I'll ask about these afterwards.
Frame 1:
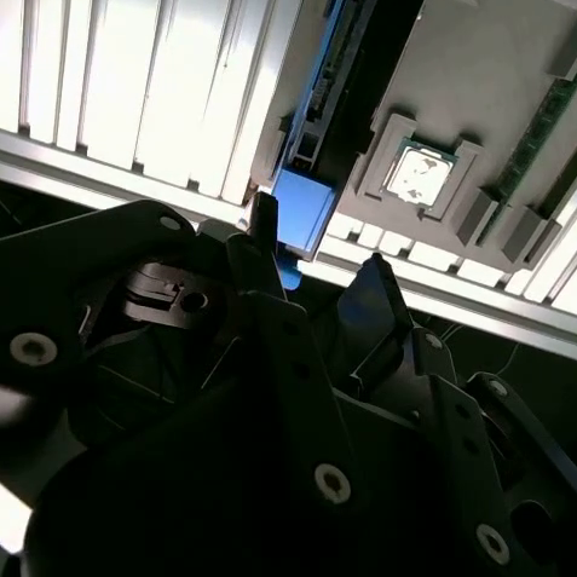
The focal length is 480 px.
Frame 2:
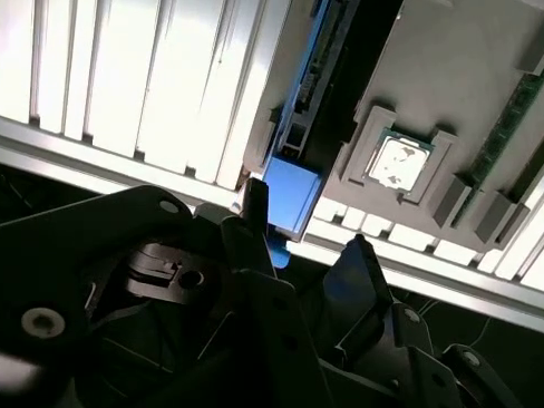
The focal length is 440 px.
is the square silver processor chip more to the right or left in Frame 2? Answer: right
